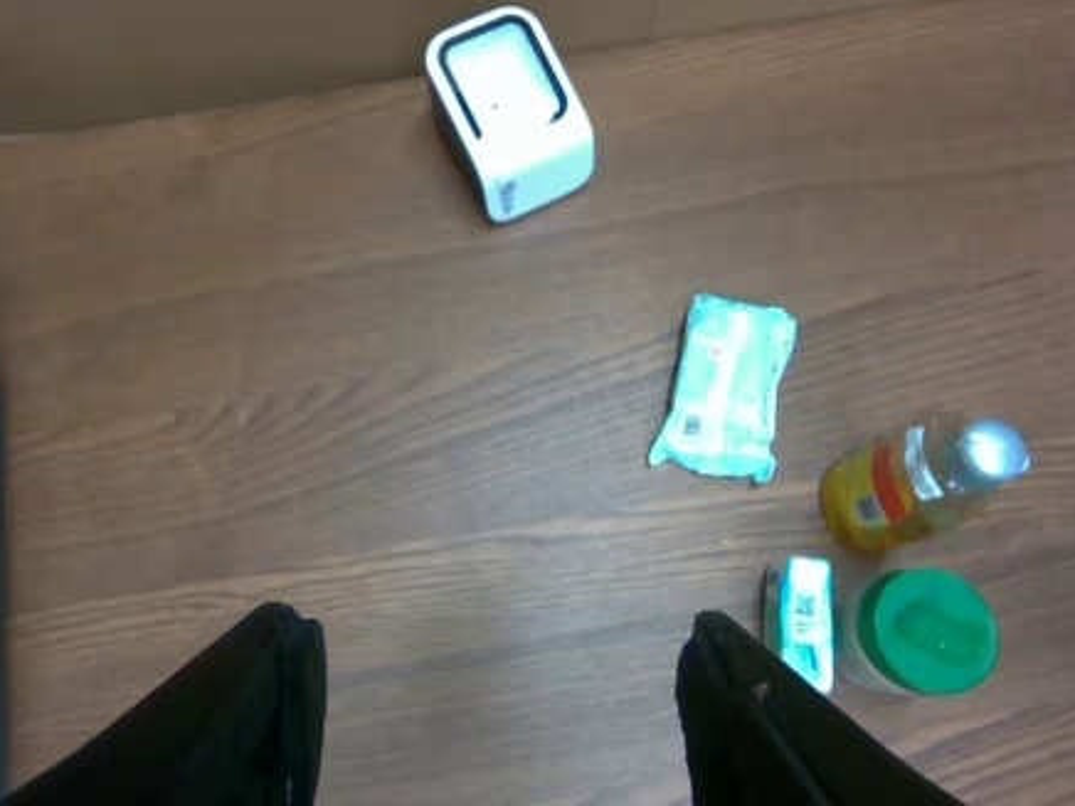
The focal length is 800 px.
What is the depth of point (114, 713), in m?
0.50
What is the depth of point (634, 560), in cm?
52.4
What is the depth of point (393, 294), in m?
0.59
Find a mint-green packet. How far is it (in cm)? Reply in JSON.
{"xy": [740, 336], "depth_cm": 54.6}
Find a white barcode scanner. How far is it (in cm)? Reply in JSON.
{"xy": [509, 112], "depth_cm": 55.9}
